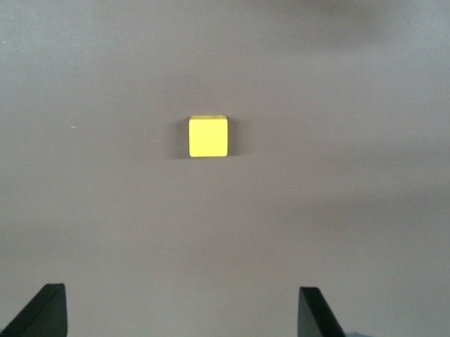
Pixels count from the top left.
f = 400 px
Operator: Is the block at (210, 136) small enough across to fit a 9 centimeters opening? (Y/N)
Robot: Y
